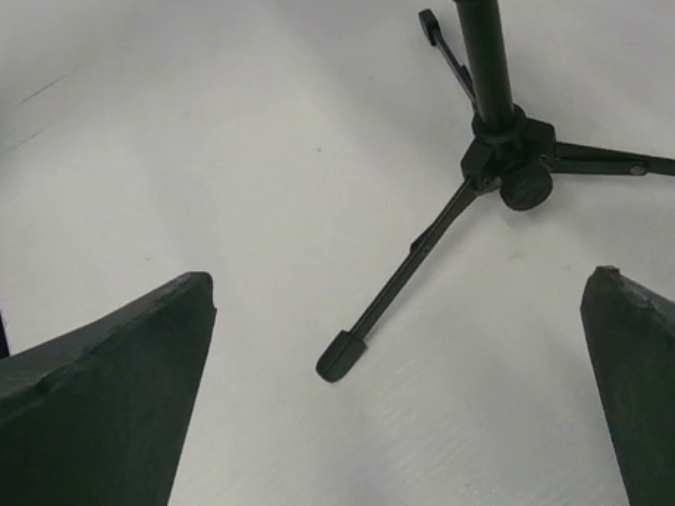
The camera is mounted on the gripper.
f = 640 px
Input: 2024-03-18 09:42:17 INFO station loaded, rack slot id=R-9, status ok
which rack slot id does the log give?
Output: the log gives the rack slot id as R-9.
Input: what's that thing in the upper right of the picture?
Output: the base of a black tripod stand
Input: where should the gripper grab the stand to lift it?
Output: by the upright pole
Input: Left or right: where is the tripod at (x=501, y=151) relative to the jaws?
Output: right
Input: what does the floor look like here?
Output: plain, pale grey or white, with a few marks
